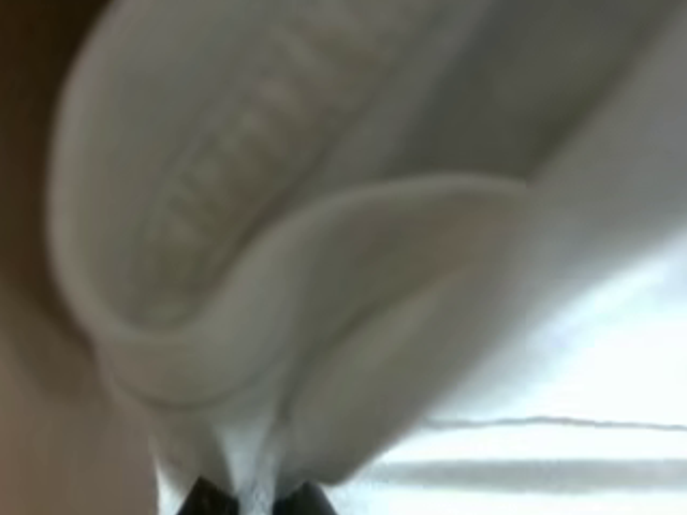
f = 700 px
Determine whether point <108, 82> is located at a distance greater than 10 cm from the camera. True or false?
False
Is point <192, 110> less than 3.9 cm away from where the picture was taken? True or false?
False
Can you tell how far point <235, 368> is from the camera? Tell me briefly.
8.8 cm from the camera.
How far into the scene is point <198, 410>, counting from the camera? Tell me briefly.
Roughly 9.0 cm.
How far is it from point <157, 183> over to point <192, 110>? Tell me briefly.
It's about 0.9 cm.
Point <374, 26> — depth? Tell me briefly.
Estimated at 7.0 cm.
Is point <537, 393> further back in the scene than point <157, 183>? True or false?
True
